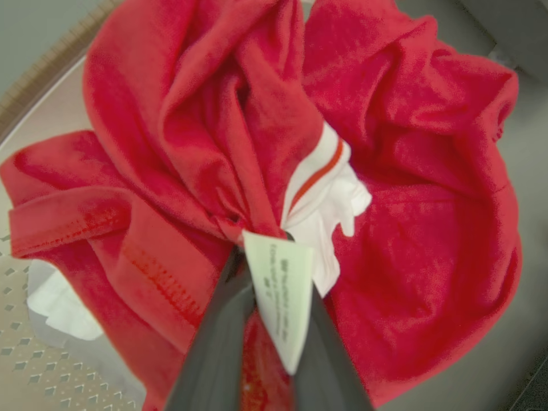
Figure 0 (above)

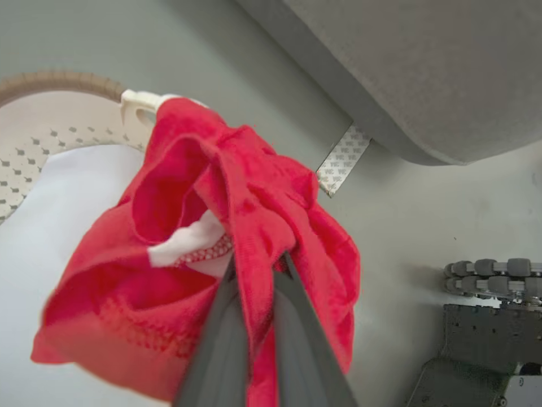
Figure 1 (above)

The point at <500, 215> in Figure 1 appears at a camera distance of 52.6 cm.
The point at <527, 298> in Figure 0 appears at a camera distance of 34.5 cm.
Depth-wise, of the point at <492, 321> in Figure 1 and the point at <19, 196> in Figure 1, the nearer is the point at <19, 196> in Figure 1.
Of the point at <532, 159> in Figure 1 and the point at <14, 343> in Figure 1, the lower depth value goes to the point at <14, 343> in Figure 1.
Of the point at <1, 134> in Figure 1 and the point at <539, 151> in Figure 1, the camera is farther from the point at <539, 151> in Figure 1.
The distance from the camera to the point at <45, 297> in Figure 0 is 19.1 cm.
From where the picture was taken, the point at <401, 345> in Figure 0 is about 14.4 cm away.
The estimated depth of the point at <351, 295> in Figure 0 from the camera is 17.0 cm.
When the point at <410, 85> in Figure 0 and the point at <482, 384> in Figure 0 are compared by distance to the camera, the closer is the point at <410, 85> in Figure 0.
